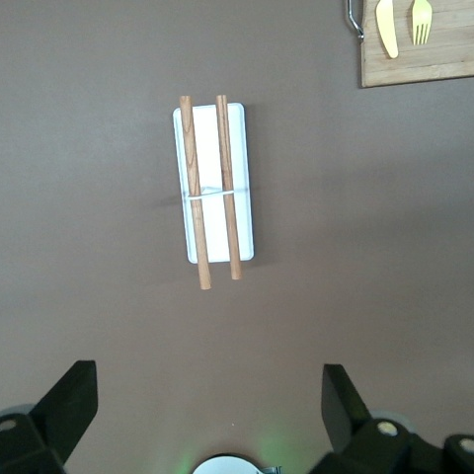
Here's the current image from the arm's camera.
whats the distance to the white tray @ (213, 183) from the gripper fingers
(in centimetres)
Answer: That's about 41.6 cm.
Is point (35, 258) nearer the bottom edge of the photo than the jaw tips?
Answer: No.
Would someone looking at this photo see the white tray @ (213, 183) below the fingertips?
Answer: No.
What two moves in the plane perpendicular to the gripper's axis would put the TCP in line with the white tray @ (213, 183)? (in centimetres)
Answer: It's 2.0 cm left and 11.1 cm up in the gripper's frame.
